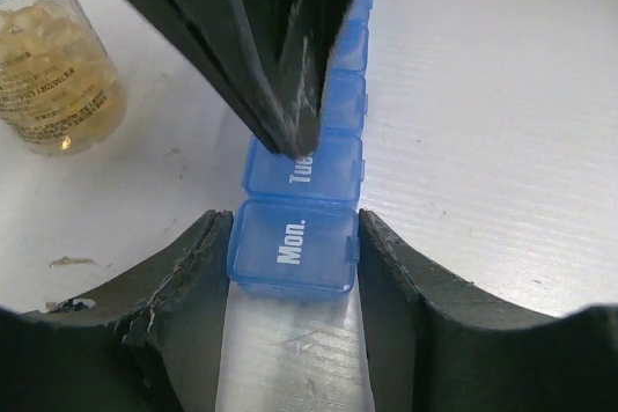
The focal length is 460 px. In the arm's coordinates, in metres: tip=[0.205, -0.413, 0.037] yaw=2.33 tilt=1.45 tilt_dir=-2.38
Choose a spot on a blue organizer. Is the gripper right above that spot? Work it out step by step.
Blue organizer: at (292, 250)
Going straight down, the gripper lands at: (294, 222)
Gap right in the picture ≈ 0.000 m
Gap up in the picture ≈ -0.012 m
Picture right, in the arm's axes = (cos(yaw), sin(yaw)) = (cos(2.33), sin(2.33)) = (-0.688, 0.725)
Picture up, in the arm's axes = (-sin(yaw), cos(yaw)) = (-0.725, -0.688)
Move = gap right · picture right + gap up · picture up = 0.000 · (-0.688, 0.725) + (-0.012) · (-0.725, -0.688) = (0.009, 0.008) m
New position = tip + move = (0.205, -0.413) + (0.009, 0.008) = (0.214, -0.405) m
Length of the move = √(0.009² + 0.008²) = 0.012 m
Lined up (within 0.02 m)? 0.012 < 0.02, so yes
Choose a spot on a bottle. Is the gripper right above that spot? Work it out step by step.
Bottle: at (7, 27)
Going straight down, the gripper lands at: (294, 222)
Gap right in the picture ≈ -0.087 m
Gap up in the picture ≈ 0.046 m
Picture right, in the arm's axes = (cos(yaw), sin(yaw)) = (cos(2.33), sin(2.33)) = (-0.688, 0.725)
Picture up, in the arm's axes = (-sin(yaw), cos(yaw)) = (-0.725, -0.688)
Move = gap right · picture right + gap up · picture up = -0.087 · (-0.688, 0.725) + 0.046 · (-0.725, -0.688) = (0.027, -0.095) m
New position = tip + move = (0.205, -0.413) + (0.027, -0.095) = (0.232, -0.508) m
Length of the move = √(0.027² + (-0.095)²) = 0.099 m
Lined up (within 0.02 m)? 0.099 ≥ 0.02, so no
